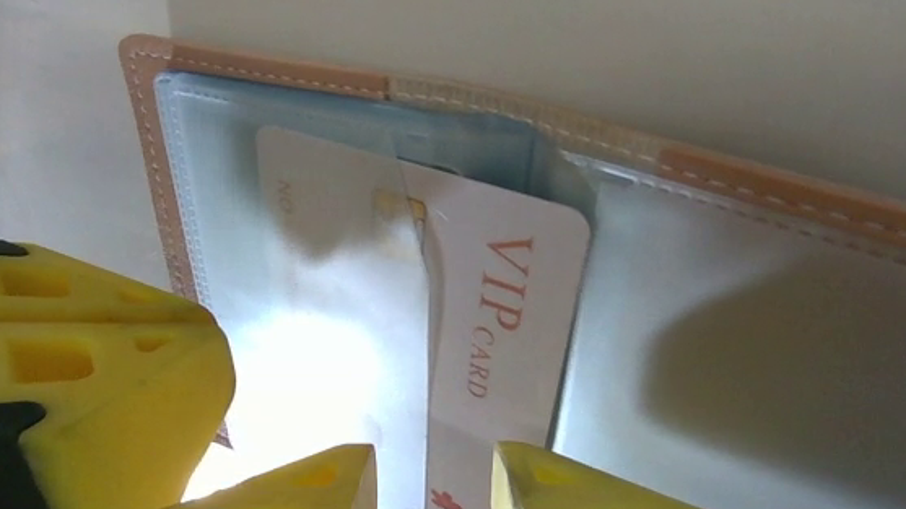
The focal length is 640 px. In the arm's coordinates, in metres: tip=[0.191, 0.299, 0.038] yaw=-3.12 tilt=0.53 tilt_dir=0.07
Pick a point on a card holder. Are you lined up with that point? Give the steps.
Card holder: at (760, 353)
Spot straight below the gripper: (484, 410)
Gap right in the image ~ 0.036 m
Gap up in the image ~ 0.022 m
Image right, in the arm's axes = (cos(yaw), sin(yaw)) = (cos(-3.12), sin(-3.12)) = (-1.000, -0.022)
Image up, in the arm's axes = (-sin(yaw), cos(yaw)) = (0.022, -1.000)
Move = gap right * image right + gap up * image up = 0.036 * (-1.000, -0.022) + 0.022 * (0.022, -1.000) = (-0.036, -0.023) m
Goal = tip + move = (0.191, 0.299) + (-0.036, -0.023) = (0.155, 0.276) m
Distance to move = sqrt((-0.036)**2 + (-0.023)**2) = 0.043 m
Lined up (within 0.02 m)? 0.043 >= 0.02, so no
